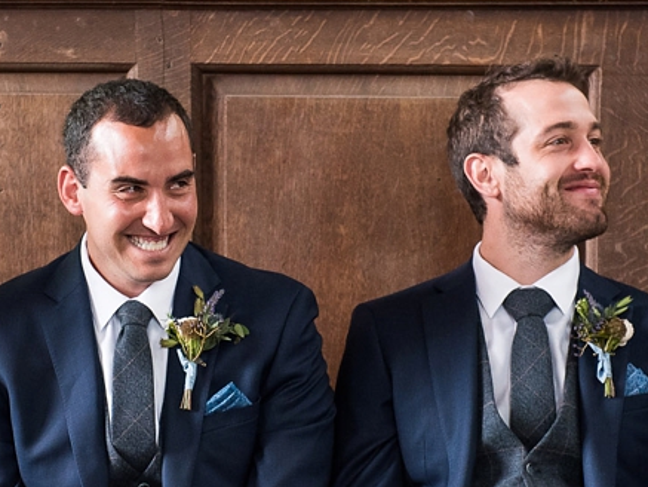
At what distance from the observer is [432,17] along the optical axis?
352cm

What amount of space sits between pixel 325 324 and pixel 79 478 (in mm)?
688

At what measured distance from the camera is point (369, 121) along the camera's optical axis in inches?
140

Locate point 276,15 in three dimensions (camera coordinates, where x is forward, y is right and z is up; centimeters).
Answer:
(351, -9, 44)

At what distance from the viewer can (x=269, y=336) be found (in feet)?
10.5

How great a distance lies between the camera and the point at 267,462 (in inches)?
124

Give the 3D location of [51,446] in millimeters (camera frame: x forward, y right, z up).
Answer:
(3120, -474, -351)

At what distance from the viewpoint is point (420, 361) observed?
322 centimetres

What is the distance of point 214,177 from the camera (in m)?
3.56

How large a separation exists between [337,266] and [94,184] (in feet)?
1.99

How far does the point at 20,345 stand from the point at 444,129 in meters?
0.94

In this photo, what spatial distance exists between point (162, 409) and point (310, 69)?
0.77 m

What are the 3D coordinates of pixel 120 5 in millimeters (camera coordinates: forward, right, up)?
(3502, -391, 457)

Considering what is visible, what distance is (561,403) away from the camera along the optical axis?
10.5 ft

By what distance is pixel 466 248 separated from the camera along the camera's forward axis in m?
3.56

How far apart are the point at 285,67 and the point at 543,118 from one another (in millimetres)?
559

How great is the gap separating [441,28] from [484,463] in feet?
2.85

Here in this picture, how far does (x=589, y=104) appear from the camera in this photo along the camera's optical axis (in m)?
3.50
